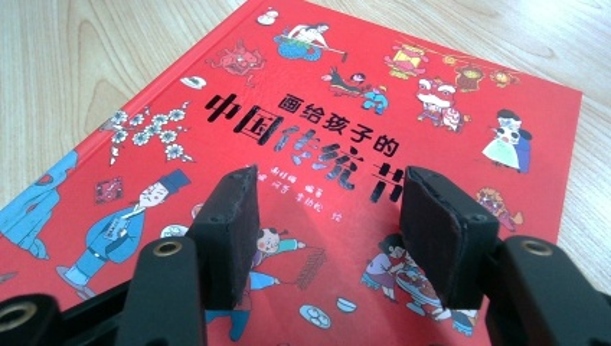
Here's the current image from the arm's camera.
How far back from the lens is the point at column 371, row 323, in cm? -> 9 cm.
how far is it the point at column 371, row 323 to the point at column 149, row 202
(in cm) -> 9 cm.
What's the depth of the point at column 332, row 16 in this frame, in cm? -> 17 cm.
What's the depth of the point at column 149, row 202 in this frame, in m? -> 0.12 m.
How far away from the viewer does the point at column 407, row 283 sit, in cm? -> 10 cm.
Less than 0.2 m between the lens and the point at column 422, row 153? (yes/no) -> Yes.
